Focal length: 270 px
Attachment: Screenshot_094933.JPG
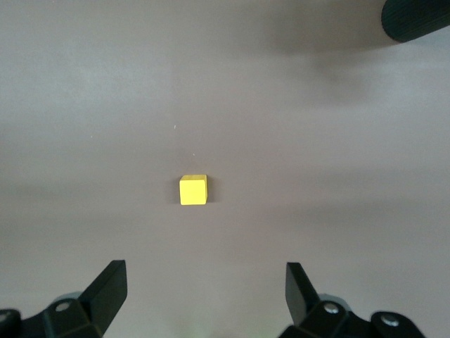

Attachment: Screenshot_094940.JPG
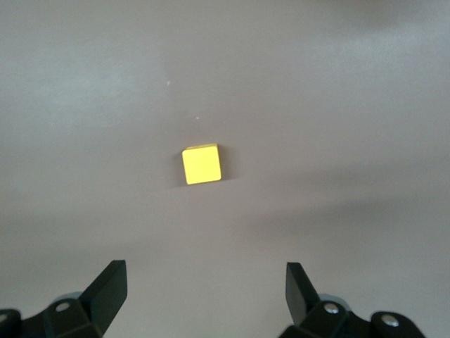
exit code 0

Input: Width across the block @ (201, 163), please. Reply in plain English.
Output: Side to side, the width of the block @ (201, 163) is about 5.4 cm.
